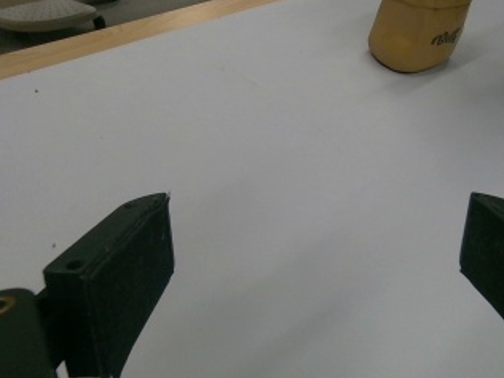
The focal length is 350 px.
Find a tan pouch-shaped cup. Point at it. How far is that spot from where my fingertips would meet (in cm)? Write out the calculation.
Where the fingertips would meet: pixel (310, 213), depth ≈ 11.4 cm
Tan pouch-shaped cup: pixel (415, 32), depth ≈ 29.8 cm
Ahead = object depth - fingertip depth = 29.8 - 11.4 = 18.4 cm
Right of the fingertips ≈ 10.7 cm
Down from the fingertips ≈ -14.4 cm
Distance = sqrt(ahead^2 + right^2 + down^2) = sqrt(18.4^2 + 10.7^2 + (-14.4)^2) = 25.7 cm
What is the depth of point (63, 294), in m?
0.06
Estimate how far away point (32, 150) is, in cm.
25.7
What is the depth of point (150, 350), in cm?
16.9
